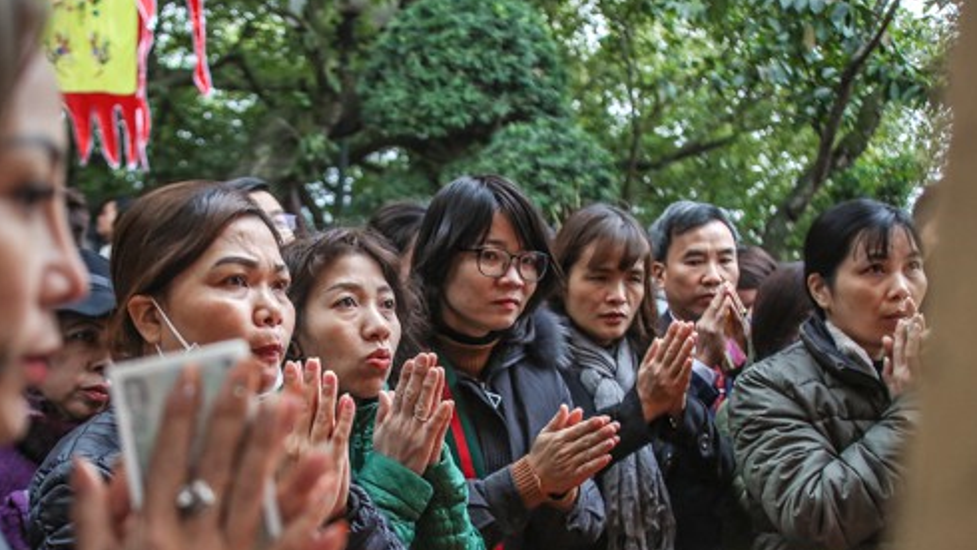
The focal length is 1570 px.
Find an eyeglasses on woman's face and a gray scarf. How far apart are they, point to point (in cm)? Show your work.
Eyeglasses on woman's face: at (507, 260), depth ≈ 264.5 cm
Gray scarf: at (627, 475), depth ≈ 277.9 cm
Difference in the image plane ≈ 42.9 cm
Depth difference = 277.9 - 264.5 = 13.4 cm
Total distance = sqrt(difference in the image plane^2 + depth difference^2) = sqrt(42.9^2 + 13.4^2) = 44.9 cm
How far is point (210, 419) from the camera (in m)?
1.197
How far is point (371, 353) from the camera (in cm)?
230.4
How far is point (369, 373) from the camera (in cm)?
231.3
